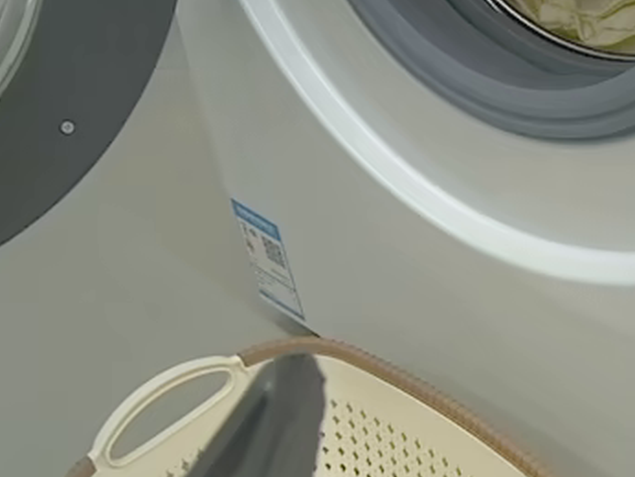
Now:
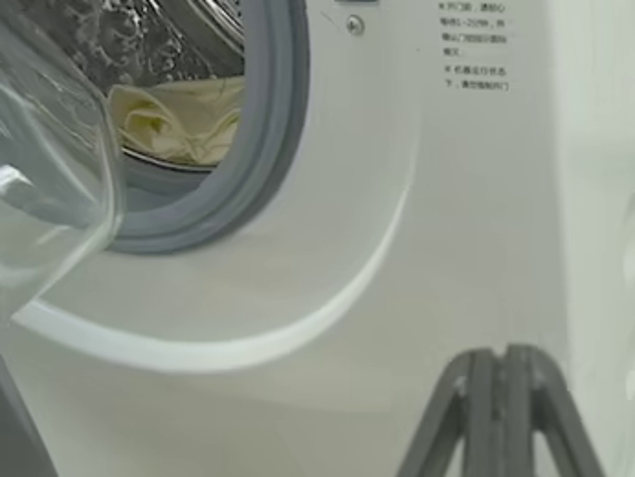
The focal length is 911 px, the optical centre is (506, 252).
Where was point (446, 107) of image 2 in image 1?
out of view
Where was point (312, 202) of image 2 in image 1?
out of view
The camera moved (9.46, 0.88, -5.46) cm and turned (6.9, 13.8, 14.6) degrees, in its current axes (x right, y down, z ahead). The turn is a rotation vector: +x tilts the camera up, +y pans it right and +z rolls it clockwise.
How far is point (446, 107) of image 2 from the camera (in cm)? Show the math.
In image 1: out of view, so can't triangulate
Depth by eye ≈ 39.3 cm
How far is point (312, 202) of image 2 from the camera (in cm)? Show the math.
In image 1: out of view, so can't triangulate
Depth by eye ≈ 48.0 cm
